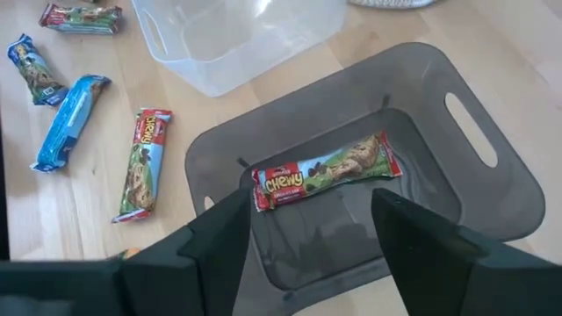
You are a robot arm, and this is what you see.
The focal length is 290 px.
(1) Are the camera and the dark bin @ [492, 202] separated by more than 40 cm? Answer yes or no.
Solution: No
(2) Between the red-green bar @ [325, 171] and the surface at [166, 42], what's closest to the camera?
Solution: The red-green bar @ [325, 171]
(3) For this image, determine the depth of the surface at [106, 201]. No need to be exact.
Solution: 31 cm
(4) Which one's nearer, the surface at [311, 288] or the surface at [457, 17]?
Solution: The surface at [311, 288]
(5) Which sits closer to the camera, the surface at [105, 233] or the surface at [474, 186], in this frame?
Solution: The surface at [474, 186]
(6) How far do you reckon the surface at [474, 186] is from the red-green bar @ [325, 171]? No need to be exact.
Solution: 11 cm
